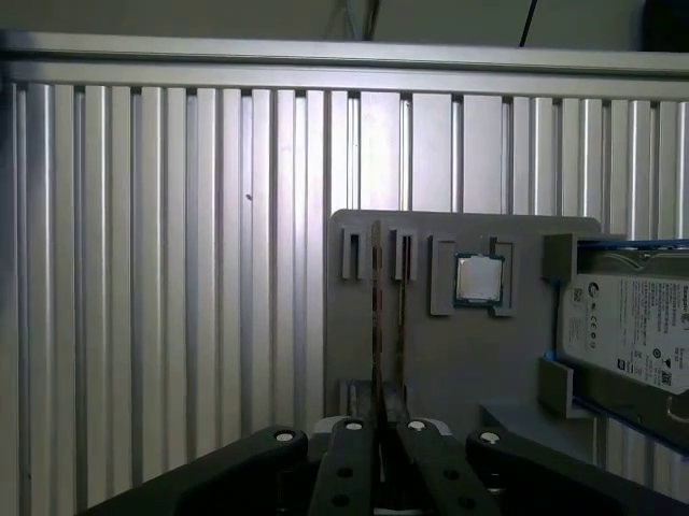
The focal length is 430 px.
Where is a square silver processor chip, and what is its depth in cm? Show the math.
Location: (479, 271)
Endpoints: (478, 304), (480, 254)
Size in pixels = sqrt((480 - 478)^2 + (304 - 254)^2) = 50 px
True size ≈ 3.5 cm
Distance from the camera = focal length * true size / size in pixels = 430 * 3.5 / 50 = 30.1 cm
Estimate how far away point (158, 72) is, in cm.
30.7
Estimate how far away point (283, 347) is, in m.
0.315
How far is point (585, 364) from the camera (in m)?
0.280
